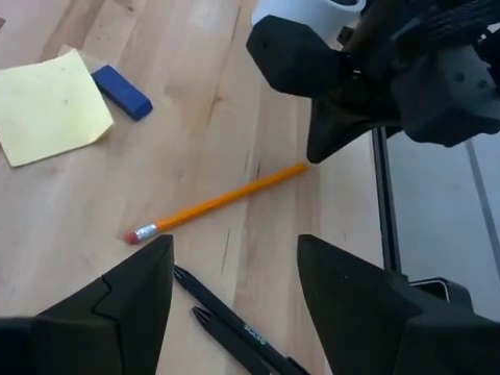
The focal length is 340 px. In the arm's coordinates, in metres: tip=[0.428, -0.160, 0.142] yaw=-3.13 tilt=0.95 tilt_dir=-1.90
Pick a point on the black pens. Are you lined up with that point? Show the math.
Black pens: pixel (228, 323)
Where the gripper would land, going straight down: (137, 313)
Error right in the image: about 0.059 m
Error up in the image: about -0.003 m
Image right, in the arm's axes = (cos(yaw), sin(yaw)) = (cos(-3.13), sin(-3.13)) = (-1.000, -0.012)
Image up, in the arm's axes = (-sin(yaw), cos(yaw)) = (0.012, -1.000)
Move = error right * image right + error up * image up = 0.059 * (-1.000, -0.012) + (-0.003) * (0.012, -1.000) = (-0.059, 0.002) m
New position = tip + move = (0.428, -0.160) + (-0.059, 0.002) = (0.369, -0.158) m
Length of the move = sqrt((-0.059)^2 + 0.002^2) = 0.059 m
Lined up (within 0.02 m)? 0.059 >= 0.02, so no
